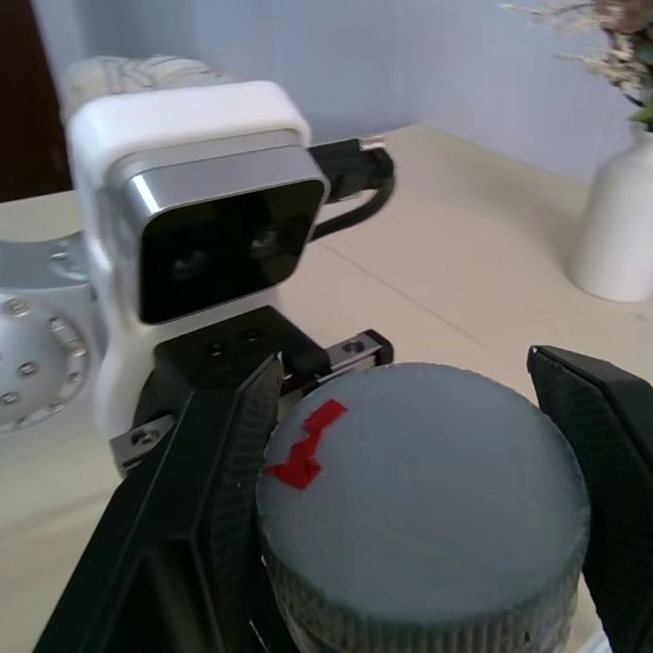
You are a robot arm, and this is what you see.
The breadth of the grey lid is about 4 centimeters.
